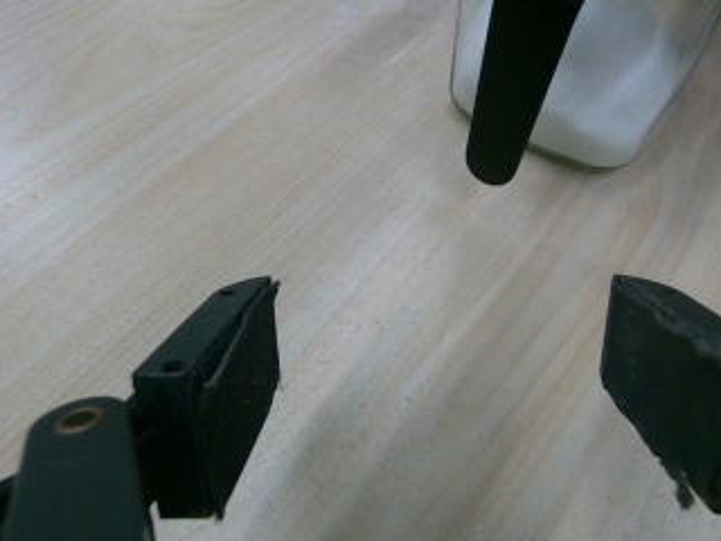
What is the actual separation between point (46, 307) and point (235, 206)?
6.2cm

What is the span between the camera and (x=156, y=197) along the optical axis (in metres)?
0.169

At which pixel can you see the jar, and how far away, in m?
(589, 77), 0.161 m

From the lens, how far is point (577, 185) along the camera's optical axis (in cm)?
16.1

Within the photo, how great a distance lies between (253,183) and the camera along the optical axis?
16.9 centimetres

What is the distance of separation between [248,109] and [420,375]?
0.120 meters

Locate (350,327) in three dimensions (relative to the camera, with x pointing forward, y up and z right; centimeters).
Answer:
(14.1, -1.6, -0.3)

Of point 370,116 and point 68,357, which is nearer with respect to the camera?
point 68,357

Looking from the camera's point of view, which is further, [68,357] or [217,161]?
[217,161]

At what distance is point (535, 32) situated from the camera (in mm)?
103

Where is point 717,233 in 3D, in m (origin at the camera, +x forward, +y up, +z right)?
(0.149, 0.012, 0.117)

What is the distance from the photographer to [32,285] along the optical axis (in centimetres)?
15.4

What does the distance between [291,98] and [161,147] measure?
51mm

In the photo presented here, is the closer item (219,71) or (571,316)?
(571,316)

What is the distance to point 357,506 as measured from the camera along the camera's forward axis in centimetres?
11.8

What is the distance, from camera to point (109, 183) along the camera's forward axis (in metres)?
0.173

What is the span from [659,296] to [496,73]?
0.064 m

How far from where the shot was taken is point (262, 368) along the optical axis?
0.294ft
